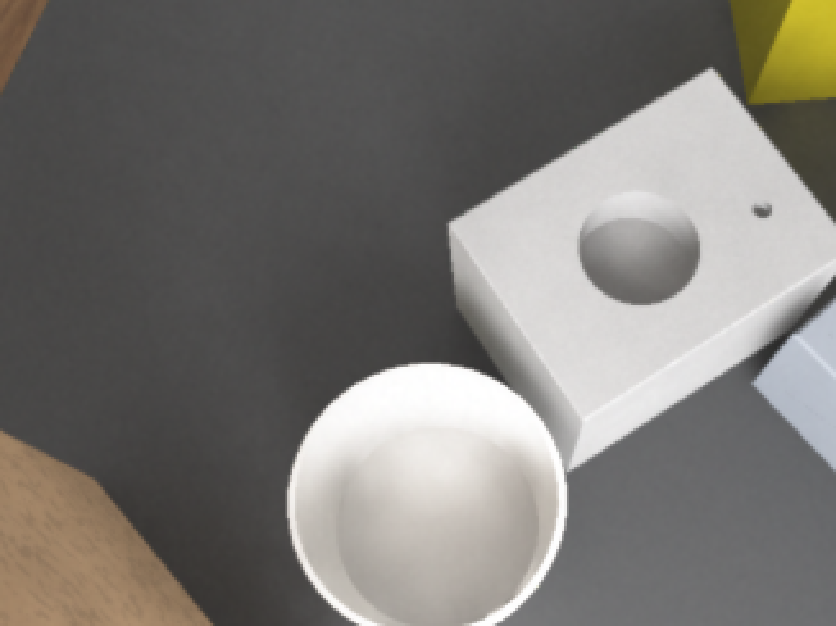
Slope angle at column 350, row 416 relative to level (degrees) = 87
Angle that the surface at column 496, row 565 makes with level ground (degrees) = 0
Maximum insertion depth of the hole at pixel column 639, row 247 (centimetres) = 1.4
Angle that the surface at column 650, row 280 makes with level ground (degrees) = 0
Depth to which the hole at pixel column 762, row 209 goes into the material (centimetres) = 0.4
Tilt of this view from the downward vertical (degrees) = 19
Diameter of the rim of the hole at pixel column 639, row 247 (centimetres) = 2.7
